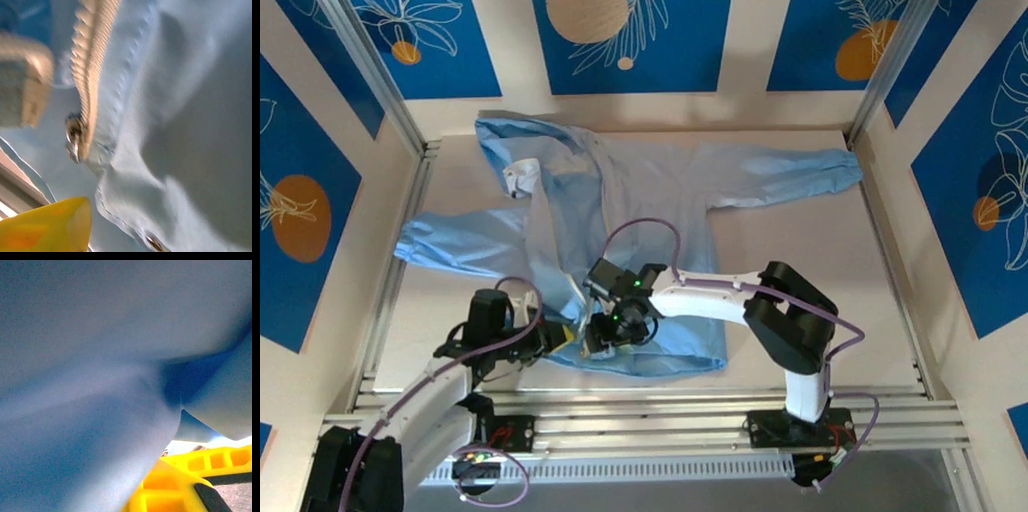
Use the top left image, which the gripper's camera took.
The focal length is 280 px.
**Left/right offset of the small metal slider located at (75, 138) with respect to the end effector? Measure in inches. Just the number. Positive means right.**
-1.5

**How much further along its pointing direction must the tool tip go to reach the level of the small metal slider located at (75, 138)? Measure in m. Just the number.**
0.035

